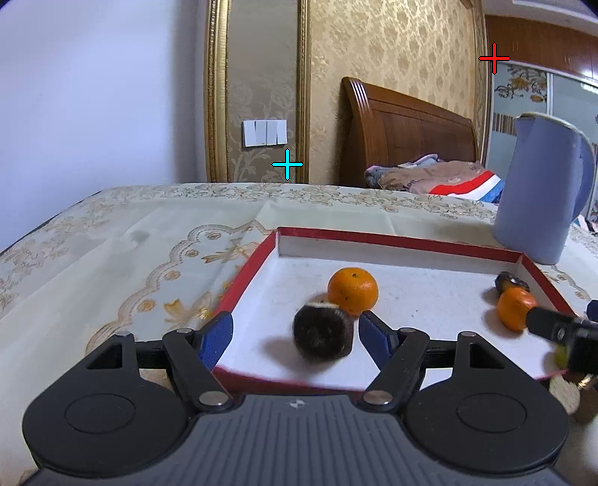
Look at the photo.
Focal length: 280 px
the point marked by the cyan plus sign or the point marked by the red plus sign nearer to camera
The point marked by the cyan plus sign.
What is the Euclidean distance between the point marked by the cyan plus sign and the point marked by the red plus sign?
Approximately 339.0 cm.
